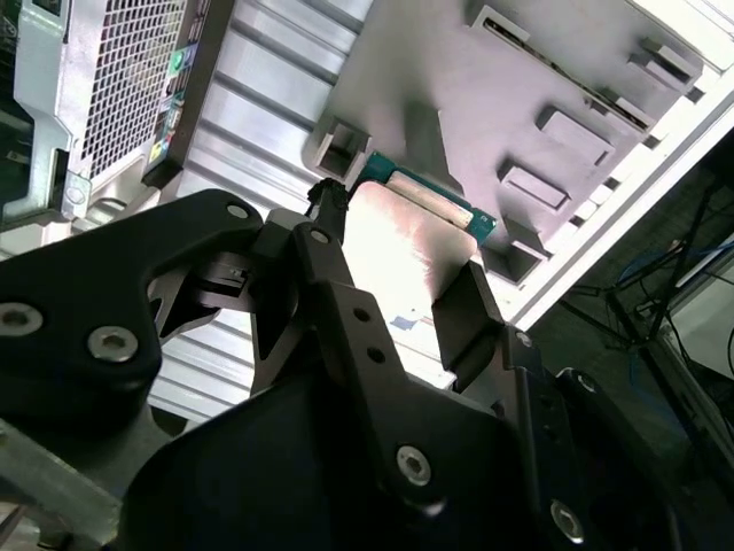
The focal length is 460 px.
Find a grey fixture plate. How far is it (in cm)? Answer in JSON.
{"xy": [419, 52], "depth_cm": 31.5}
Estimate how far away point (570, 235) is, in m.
0.395
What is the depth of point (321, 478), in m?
0.065
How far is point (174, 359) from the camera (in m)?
0.516
